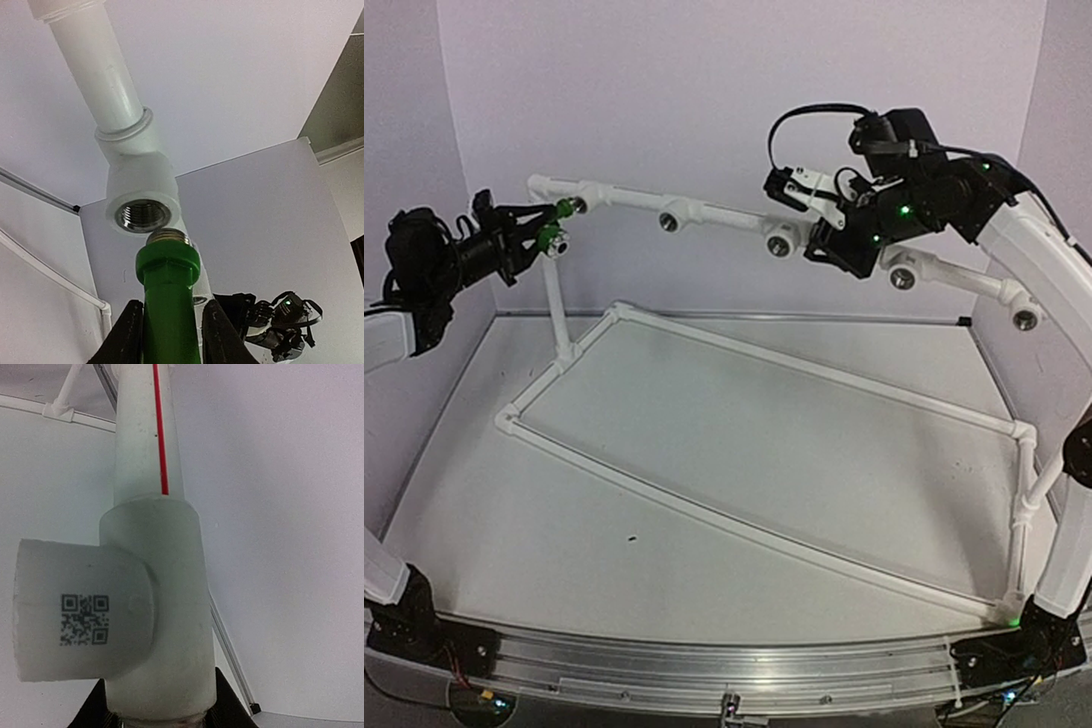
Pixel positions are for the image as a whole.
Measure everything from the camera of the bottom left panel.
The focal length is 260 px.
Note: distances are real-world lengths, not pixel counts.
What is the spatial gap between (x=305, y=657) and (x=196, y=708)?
544 mm

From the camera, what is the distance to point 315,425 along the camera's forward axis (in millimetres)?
356

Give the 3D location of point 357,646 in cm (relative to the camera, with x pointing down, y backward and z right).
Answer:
(19.1, -40.2, 34.1)

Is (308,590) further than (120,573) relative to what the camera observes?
Yes

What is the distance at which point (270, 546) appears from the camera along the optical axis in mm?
491

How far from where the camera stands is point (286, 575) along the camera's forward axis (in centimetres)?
48.2

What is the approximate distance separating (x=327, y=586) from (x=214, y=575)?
272 millimetres

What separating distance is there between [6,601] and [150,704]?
39.3cm

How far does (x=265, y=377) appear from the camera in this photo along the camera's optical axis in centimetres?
37.9

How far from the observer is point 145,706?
6.1 cm

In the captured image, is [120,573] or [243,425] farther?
[243,425]

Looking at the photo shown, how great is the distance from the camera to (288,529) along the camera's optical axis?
45.4 cm

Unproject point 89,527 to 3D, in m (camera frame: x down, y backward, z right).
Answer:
(-0.035, -0.474, -0.174)

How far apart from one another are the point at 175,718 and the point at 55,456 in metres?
0.528

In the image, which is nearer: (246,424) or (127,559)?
(127,559)

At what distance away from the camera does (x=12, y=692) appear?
304 millimetres

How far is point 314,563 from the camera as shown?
43.4cm

